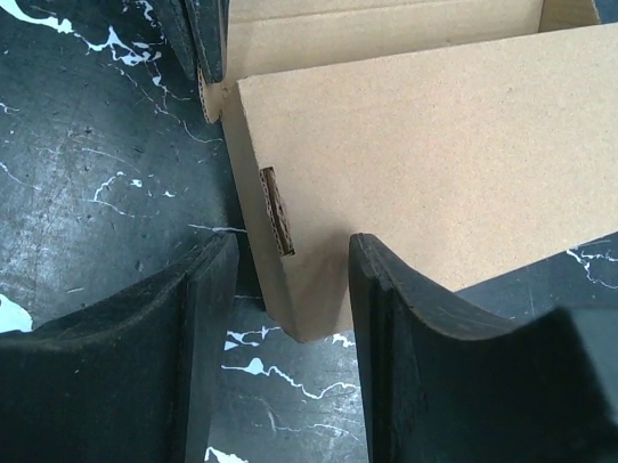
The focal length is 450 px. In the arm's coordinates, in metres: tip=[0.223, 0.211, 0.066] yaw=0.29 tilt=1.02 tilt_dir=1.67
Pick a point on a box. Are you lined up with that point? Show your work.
Box: at (493, 154)
Where the gripper would land if it went straight down: (288, 244)
Offset right in the image ≈ 0.080 m
Offset up in the image ≈ 0.035 m
Image right, in the arm's axes = (cos(yaw), sin(yaw)) = (cos(0.29), sin(0.29)) = (0.958, 0.286)
Image up, in the arm's axes = (-sin(yaw), cos(yaw)) = (-0.286, 0.958)
Move = offset right * image right + offset up * image up = 0.080 * (0.958, 0.286) + 0.035 * (-0.286, 0.958) = (0.067, 0.056) m
Goal = tip + move = (0.223, 0.211) + (0.067, 0.056) = (0.290, 0.267) m
Length of the move = sqrt(0.067^2 + 0.056^2) = 0.087 m
Lined up (within 0.02 m)? 0.087 >= 0.02, so no
